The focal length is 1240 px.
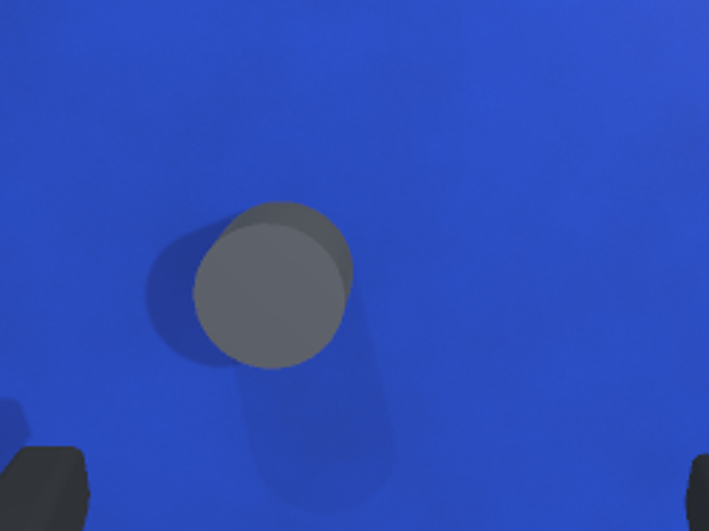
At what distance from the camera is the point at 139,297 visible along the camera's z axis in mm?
282

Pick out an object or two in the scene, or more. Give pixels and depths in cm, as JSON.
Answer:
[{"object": "cylinder", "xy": [275, 286], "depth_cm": 25.6}]

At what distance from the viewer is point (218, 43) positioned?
0.27m

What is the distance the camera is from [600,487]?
285 mm

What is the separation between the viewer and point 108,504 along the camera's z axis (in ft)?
0.97

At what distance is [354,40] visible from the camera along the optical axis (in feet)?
0.86

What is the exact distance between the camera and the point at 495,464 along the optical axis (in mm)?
285

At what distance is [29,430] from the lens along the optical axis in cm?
29.3

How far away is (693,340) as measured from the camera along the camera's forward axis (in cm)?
27.4
